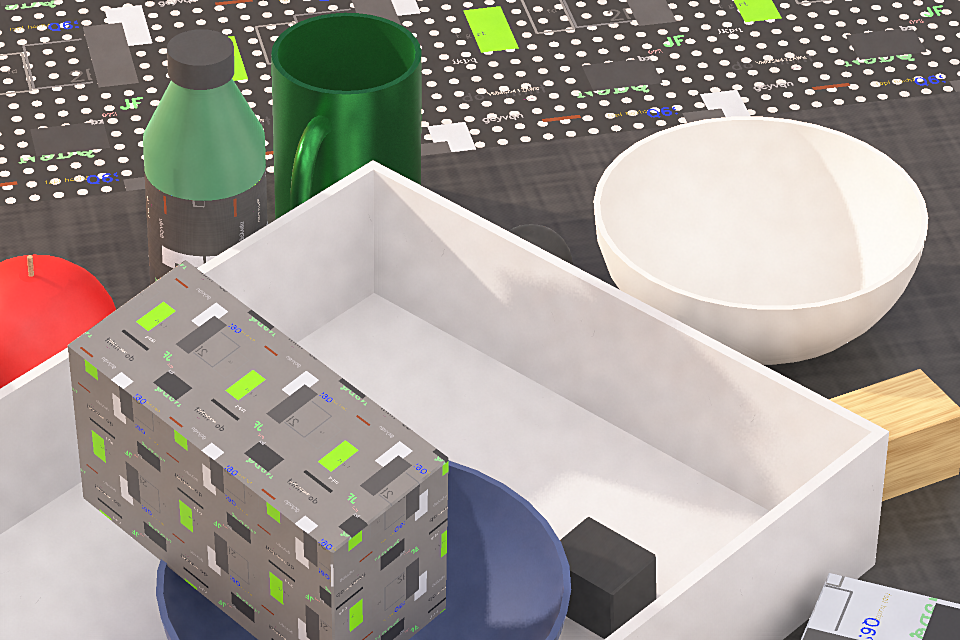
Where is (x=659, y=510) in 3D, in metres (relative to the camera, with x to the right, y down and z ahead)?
(0.080, 0.085, 1.583)

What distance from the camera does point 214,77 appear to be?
1.59m

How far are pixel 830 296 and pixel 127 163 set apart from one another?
5.982 ft

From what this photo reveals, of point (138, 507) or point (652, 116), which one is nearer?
point (138, 507)

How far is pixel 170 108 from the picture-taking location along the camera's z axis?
159.9 centimetres

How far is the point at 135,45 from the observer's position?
11.879ft

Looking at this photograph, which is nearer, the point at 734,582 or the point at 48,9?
the point at 734,582

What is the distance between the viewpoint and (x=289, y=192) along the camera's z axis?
1.73m

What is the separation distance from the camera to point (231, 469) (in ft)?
4.52

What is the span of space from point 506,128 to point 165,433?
6.991 feet

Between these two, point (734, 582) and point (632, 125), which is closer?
point (734, 582)

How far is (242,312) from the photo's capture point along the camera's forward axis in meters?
1.43

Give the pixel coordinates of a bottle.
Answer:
(202, 158)

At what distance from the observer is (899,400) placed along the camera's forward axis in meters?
1.60

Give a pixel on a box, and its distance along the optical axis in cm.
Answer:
[258,469], 137.7 cm

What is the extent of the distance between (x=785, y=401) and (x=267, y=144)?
1.98 meters

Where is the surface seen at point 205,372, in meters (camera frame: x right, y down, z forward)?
(-0.109, 0.021, 1.409)

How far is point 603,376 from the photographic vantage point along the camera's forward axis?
1.62 metres

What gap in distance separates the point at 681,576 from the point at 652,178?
0.25 m
